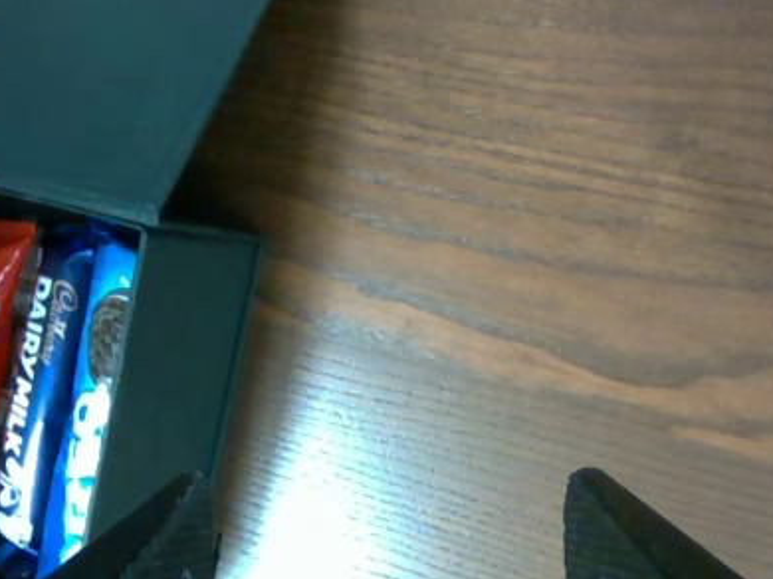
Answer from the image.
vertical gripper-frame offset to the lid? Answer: Up: 5.1 cm.
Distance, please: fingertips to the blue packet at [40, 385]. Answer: About 19.9 cm.
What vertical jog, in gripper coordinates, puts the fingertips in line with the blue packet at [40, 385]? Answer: Down: 6.6 cm.
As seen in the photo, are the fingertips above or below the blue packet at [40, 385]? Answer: Below.
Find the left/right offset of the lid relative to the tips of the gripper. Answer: Left: 12.8 cm.
